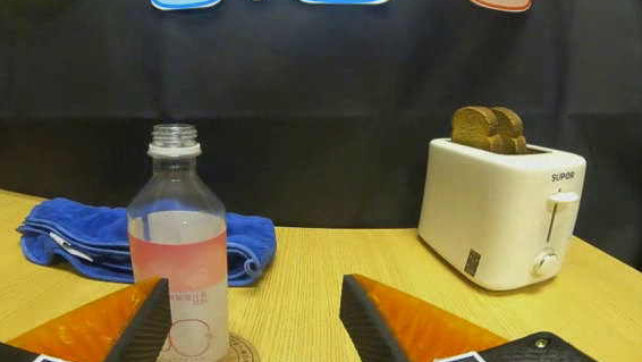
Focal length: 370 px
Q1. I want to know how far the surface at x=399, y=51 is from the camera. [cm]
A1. About 49.2 centimetres.

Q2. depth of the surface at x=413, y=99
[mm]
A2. About 511 millimetres.

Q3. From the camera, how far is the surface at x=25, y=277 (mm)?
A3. About 296 millimetres.

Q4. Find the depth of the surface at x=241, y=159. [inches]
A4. About 21.0 inches.

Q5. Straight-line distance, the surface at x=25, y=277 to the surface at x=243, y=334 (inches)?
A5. About 10.1 inches.

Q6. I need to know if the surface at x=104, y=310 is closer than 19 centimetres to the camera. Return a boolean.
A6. True

